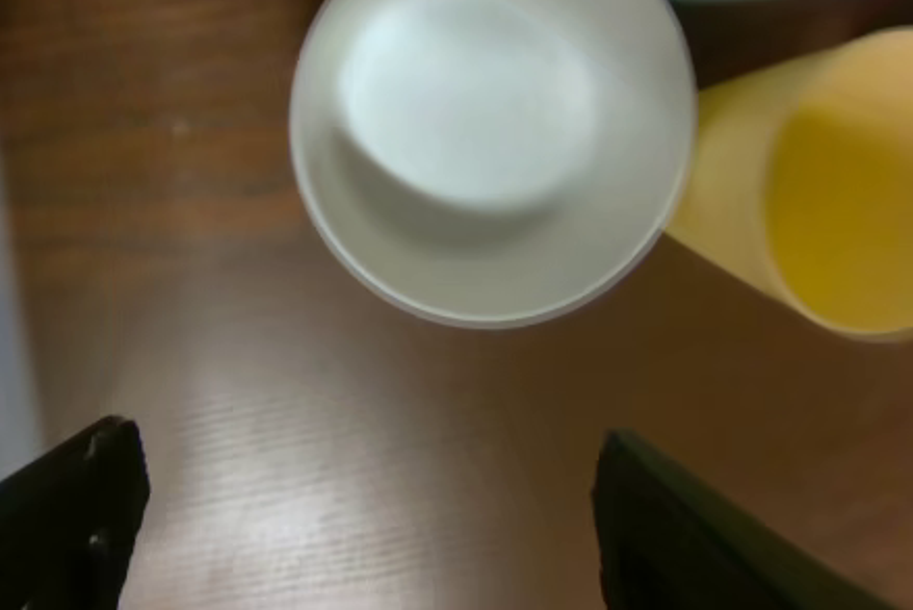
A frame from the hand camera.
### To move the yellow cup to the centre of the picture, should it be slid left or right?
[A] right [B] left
[B]

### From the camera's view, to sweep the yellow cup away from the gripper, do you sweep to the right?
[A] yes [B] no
[A]

